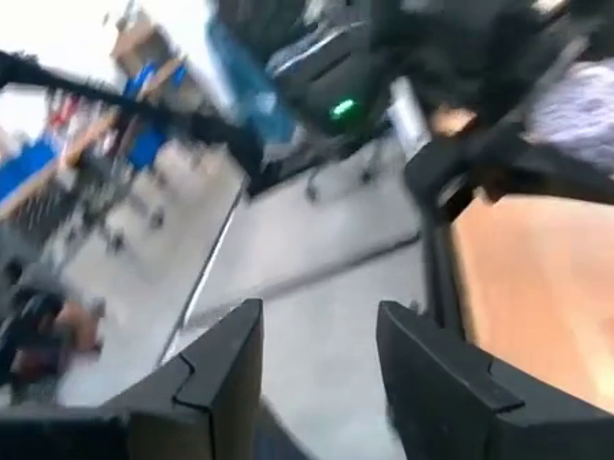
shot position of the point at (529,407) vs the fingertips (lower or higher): Lower.
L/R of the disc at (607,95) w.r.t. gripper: Right.
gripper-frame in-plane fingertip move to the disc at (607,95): 0.15 m to the right, 0.05 m up.
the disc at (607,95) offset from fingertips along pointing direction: 0.13 m.
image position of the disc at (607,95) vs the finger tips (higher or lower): Higher.
